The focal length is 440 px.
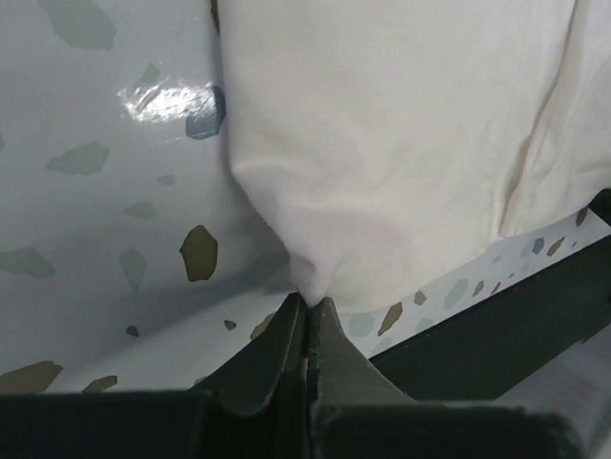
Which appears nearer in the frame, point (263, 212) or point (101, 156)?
point (101, 156)

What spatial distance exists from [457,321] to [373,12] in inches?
7.27

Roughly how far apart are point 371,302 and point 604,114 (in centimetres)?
17.3

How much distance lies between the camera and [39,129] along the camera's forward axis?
0.347 feet

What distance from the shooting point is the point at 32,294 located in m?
0.121

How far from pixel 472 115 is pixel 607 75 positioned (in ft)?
0.338

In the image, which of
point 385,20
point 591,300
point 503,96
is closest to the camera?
point 385,20

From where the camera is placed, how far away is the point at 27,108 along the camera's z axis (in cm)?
10.3

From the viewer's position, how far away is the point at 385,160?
0.163 m

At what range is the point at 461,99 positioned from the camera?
6.83 inches

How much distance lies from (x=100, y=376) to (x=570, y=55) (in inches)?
9.39

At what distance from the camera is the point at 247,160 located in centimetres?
13.2

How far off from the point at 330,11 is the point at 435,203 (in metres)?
0.095

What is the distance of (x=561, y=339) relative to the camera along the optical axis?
1.194 ft

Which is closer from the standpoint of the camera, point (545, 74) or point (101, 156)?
point (101, 156)

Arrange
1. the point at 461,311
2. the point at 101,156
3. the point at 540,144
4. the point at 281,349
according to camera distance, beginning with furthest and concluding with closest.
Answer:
1. the point at 461,311
2. the point at 540,144
3. the point at 101,156
4. the point at 281,349

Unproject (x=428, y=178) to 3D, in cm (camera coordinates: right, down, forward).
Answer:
(5.2, -2.1, 18.1)

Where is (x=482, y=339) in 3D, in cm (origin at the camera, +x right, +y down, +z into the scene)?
(11.7, 7.3, 28.2)

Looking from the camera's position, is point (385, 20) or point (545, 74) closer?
point (385, 20)

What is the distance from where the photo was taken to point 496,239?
22.9 centimetres

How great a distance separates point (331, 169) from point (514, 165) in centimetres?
11.6

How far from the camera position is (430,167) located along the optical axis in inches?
7.04

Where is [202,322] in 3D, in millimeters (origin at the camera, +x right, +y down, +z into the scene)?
(-36, 33, 156)
